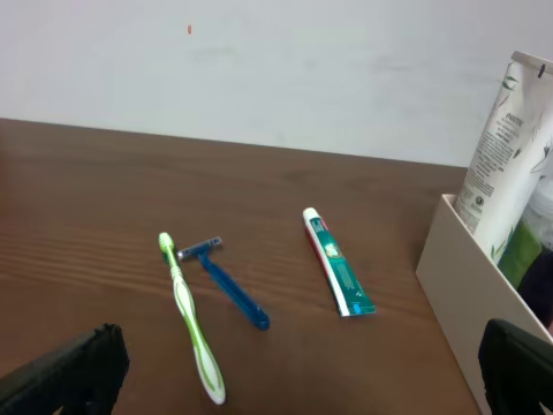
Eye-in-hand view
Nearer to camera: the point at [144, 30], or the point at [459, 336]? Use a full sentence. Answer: Of the point at [144, 30] and the point at [459, 336], the shallower in depth is the point at [459, 336].
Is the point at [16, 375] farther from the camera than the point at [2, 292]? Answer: No.
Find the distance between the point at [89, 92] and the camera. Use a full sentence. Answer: From where the picture was taken, the point at [89, 92] is about 0.614 m away.
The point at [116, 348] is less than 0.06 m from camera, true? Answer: No.
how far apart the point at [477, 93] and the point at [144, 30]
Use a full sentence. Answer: The point at [477, 93] and the point at [144, 30] sit about 0.498 m from each other.
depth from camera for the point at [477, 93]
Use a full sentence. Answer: The point at [477, 93] sits 0.535 m from the camera.
